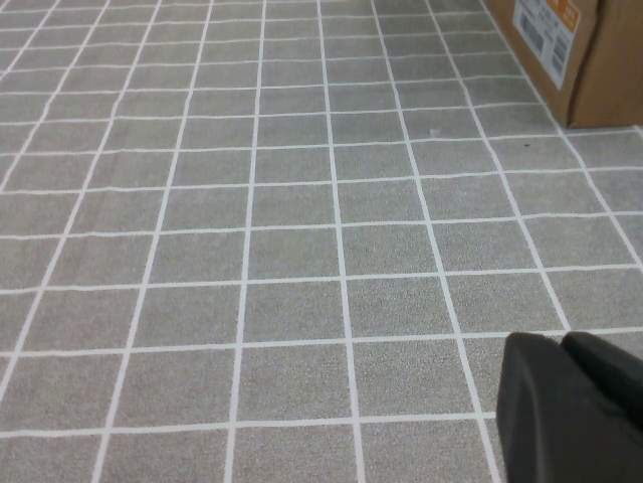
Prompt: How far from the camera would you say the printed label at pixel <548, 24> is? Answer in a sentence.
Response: The depth of the printed label at pixel <548, 24> is 40.4 cm.

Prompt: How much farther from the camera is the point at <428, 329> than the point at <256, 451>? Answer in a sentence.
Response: The front-to-back separation from the point at <256, 451> back to the point at <428, 329> is 4.2 cm.

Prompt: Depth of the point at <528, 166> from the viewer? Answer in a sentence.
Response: The distance from the camera to the point at <528, 166> is 36.5 cm.

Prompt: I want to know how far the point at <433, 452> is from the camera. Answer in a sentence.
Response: The distance between the lens and the point at <433, 452> is 23.1 cm.

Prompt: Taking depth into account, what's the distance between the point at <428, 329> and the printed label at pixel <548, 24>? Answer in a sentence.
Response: distance from the point at <428, 329> to the printed label at pixel <548, 24> is roughly 24.8 cm

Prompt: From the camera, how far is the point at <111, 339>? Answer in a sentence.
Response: The distance between the lens and the point at <111, 339> is 27.4 cm.

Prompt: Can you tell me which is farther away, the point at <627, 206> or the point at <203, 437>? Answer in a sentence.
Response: Of the point at <627, 206> and the point at <203, 437>, the one sitting further away is the point at <627, 206>.

